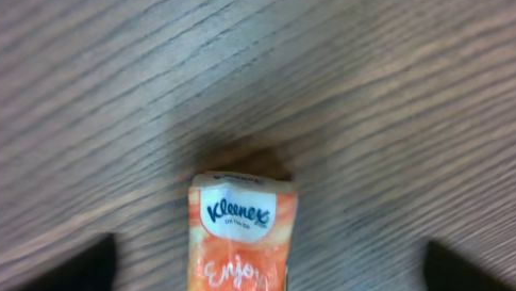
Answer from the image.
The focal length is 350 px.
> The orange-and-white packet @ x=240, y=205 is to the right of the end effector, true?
nope
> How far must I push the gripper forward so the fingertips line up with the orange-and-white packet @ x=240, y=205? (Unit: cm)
5.6 centimeters.
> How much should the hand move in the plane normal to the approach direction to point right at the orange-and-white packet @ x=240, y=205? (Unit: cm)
Left: 1.5 centimeters, down: 2.7 centimeters.
